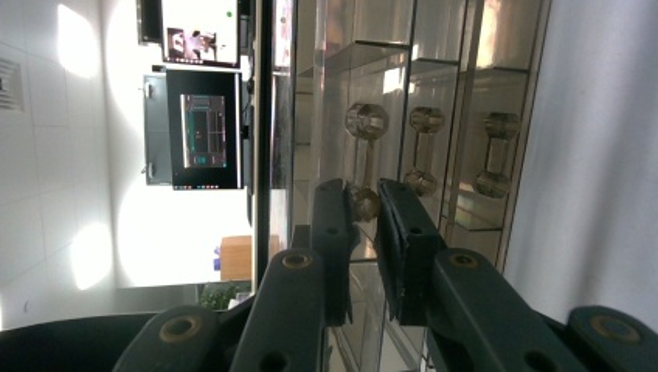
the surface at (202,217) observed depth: 4.06 m
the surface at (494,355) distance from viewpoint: 0.05 m
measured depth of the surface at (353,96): 0.10 m
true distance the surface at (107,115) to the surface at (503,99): 4.32 m
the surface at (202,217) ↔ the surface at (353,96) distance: 4.27 m
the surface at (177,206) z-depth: 3.97 m
